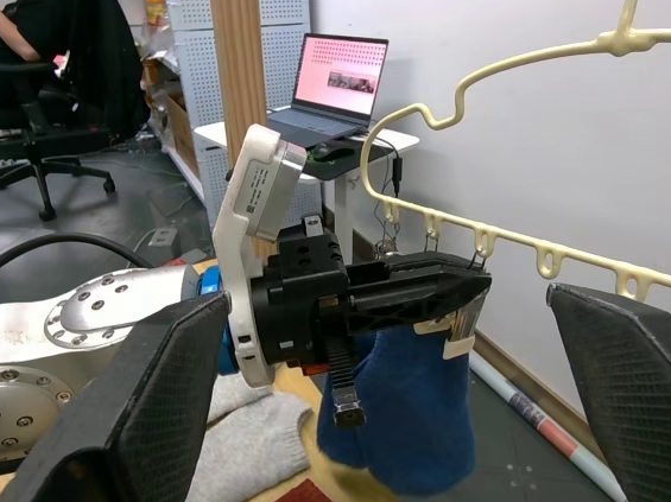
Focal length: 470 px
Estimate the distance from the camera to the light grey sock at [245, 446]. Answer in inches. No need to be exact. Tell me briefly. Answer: Somewhere near 15 in.
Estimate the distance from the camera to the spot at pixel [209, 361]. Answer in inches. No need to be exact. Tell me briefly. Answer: Somewhere near 4 in.
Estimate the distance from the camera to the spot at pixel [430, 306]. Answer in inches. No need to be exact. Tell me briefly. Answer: Somewhere near 8 in.
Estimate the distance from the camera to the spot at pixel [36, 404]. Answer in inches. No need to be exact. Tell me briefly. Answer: Somewhere near 8 in.
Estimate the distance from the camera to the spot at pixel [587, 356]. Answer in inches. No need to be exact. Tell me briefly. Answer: Somewhere near 4 in.
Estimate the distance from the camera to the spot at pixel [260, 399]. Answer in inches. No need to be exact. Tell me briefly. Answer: Somewhere near 17 in.
